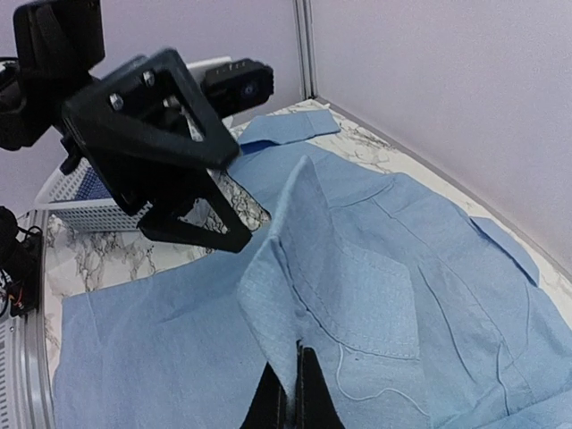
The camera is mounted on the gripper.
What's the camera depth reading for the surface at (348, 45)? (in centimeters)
59.3cm.
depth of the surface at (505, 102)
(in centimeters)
34.2cm.
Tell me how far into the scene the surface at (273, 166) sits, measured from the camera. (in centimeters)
56.6cm.
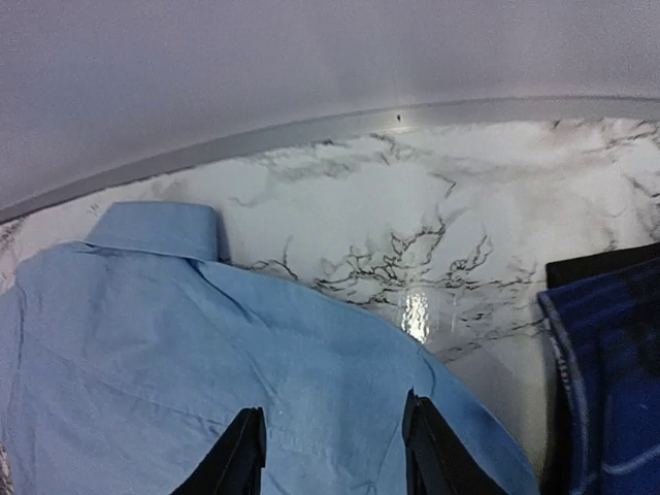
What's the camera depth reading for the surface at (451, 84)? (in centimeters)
20.3cm.
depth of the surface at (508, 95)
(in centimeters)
19.7cm.
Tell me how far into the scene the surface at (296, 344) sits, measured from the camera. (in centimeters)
18.3cm.
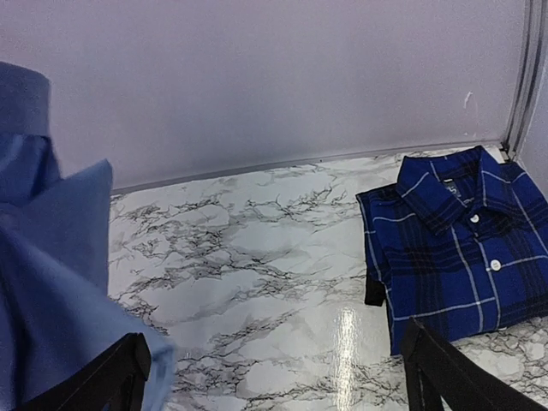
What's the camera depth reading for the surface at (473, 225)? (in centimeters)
28.7cm.
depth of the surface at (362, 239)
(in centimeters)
40.3cm.
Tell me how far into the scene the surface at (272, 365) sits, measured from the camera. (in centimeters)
33.0cm.
